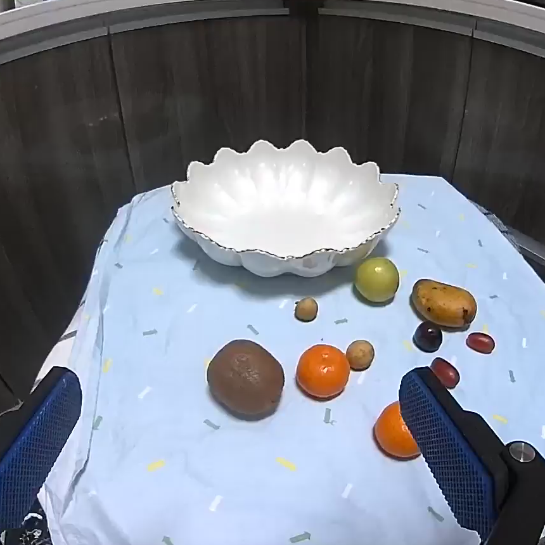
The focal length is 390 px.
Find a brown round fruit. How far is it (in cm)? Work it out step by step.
Pixel: (246, 379)
Endpoints: (216, 354), (277, 407)
Span in the image = sqrt((277 - 216)^2 + (407 - 354)^2) = 81 px
Actual span ≈ 6.3 cm
Distance from the camera = focal length * actual span / span in the image = 390 * 6.3 / 81 = 30.3 cm
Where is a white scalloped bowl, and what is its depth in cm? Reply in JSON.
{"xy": [285, 208], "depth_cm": 54.9}
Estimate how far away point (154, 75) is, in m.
0.598
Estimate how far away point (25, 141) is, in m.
0.512
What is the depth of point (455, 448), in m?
0.073
